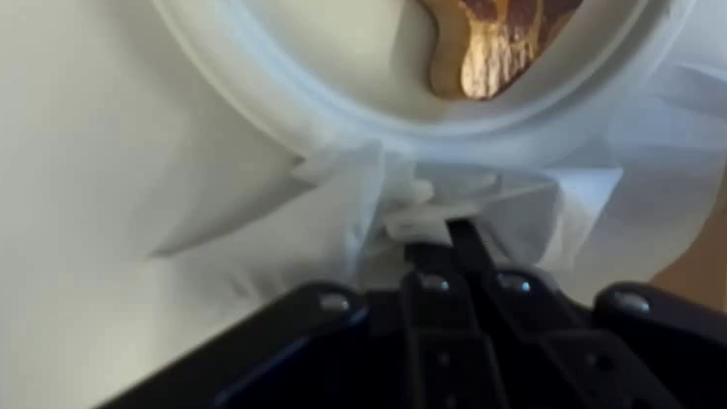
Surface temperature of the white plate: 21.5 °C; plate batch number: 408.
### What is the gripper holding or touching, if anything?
The gripper appears to be pinching a crumpled, thin white tissue or wipe.

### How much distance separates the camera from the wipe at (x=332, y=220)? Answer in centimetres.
15.5

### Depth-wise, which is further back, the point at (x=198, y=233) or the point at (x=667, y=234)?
point at (x=667, y=234)

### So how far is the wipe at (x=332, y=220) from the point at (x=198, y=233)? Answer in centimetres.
2.9

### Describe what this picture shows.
A black gripper is at a crumpled white tissue on a pale surface, beside a white plate with a brown and reddish item on it.

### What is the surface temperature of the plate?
The plate's surface temperature is 21.5 °C.

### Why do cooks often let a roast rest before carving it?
Resting lets the juices settle back into the meat so that fewer run out when it is cut.

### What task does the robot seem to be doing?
Wiping or picking up a tissue near a plate

